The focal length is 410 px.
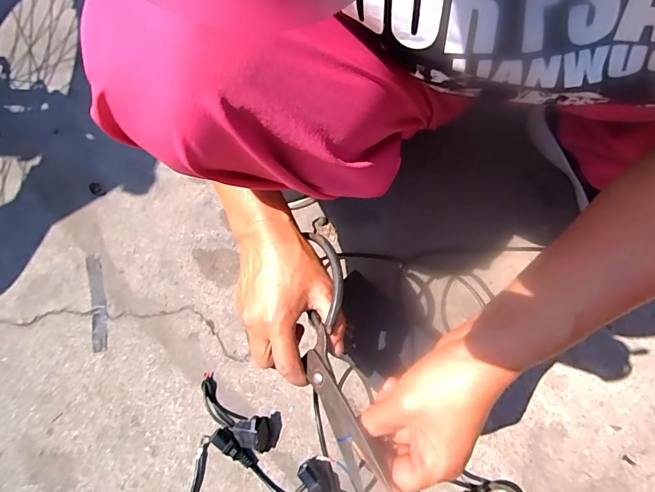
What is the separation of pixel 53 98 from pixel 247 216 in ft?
1.639

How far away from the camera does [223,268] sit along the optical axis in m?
0.547

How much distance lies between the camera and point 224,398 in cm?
49.3

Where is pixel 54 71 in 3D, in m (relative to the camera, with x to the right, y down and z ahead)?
(-0.435, -0.277, 0.651)

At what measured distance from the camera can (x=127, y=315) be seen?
0.527 meters

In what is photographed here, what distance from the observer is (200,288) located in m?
0.538

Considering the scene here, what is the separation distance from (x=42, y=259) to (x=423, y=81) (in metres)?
0.554

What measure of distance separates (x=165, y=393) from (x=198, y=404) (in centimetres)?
4.3

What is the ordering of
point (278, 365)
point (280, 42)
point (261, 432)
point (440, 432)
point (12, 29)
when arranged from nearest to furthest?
point (280, 42), point (440, 432), point (278, 365), point (261, 432), point (12, 29)

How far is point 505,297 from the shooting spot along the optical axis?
28.5 cm

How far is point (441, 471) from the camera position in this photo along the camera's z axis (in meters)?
0.264

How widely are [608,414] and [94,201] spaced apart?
28.06 inches

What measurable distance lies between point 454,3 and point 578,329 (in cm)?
20.5

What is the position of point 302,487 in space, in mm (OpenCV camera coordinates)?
(-28, 270, 456)

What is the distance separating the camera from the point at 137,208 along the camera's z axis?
1.895 ft

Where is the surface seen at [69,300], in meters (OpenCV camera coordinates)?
(-0.337, 0.072, 0.534)

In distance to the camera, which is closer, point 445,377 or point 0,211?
point 445,377

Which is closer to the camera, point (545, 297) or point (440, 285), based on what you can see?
point (545, 297)

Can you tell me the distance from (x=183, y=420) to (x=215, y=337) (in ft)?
0.330

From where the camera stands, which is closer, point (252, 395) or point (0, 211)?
point (252, 395)

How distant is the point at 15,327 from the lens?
1.713 feet

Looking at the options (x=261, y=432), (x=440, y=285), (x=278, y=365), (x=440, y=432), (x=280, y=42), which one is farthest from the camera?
(x=440, y=285)

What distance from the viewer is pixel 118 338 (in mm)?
518
